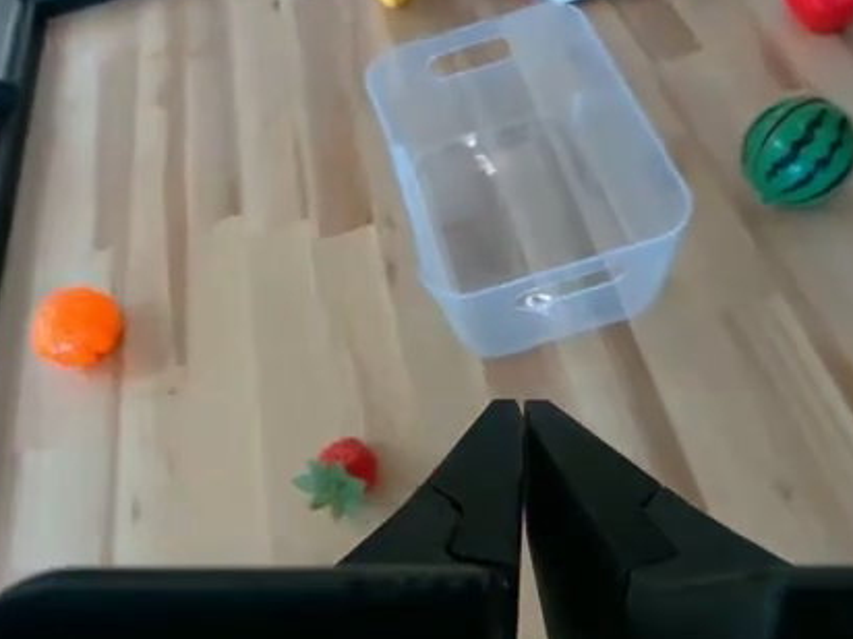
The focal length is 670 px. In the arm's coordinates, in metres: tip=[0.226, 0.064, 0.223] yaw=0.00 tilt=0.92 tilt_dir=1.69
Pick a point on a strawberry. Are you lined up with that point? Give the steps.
Strawberry: at (344, 470)
Where the gripper would land if it went straight down: (579, 633)
Gap right in the image ≈ -0.111 m
Gap up in the image ≈ 0.074 m
Image right, in the arm's axes = (cos(yaw), sin(yaw)) = (cos(0.00), sin(0.00)) = (1.000, 0.000)
Image up, in the arm's axes = (-sin(yaw), cos(yaw)) = (0.000, 1.000)
Move = gap right * image right + gap up * image up = -0.111 * (1.000, 0.000) + 0.074 * (0.000, 1.000) = (-0.111, 0.074) m
Goal = tip + move = (0.226, 0.064) + (-0.111, 0.074) = (0.115, 0.138) m
Length of the move = sqrt((-0.111)^2 + 0.074^2) = 0.133 m
Lined up (within 0.02 m)? 0.133 >= 0.02, so no
